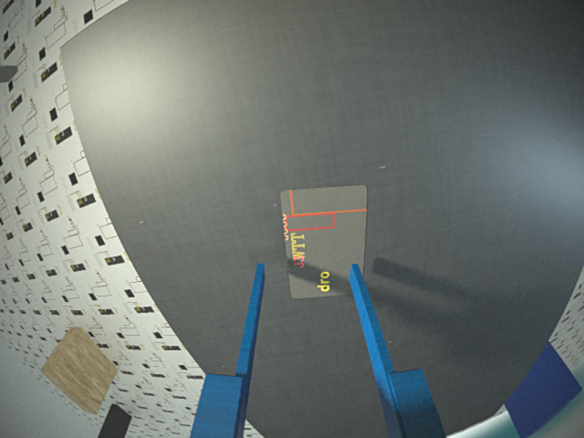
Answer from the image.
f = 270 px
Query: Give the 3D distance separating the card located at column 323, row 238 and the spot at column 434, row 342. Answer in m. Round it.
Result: 0.18 metres.
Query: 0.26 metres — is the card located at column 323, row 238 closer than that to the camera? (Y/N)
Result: Y.
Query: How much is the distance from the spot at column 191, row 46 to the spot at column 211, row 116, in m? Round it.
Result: 0.05 metres.
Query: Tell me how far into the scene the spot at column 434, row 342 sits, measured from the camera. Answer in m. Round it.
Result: 0.23 metres.
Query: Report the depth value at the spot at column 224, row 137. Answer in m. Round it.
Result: 0.15 metres.
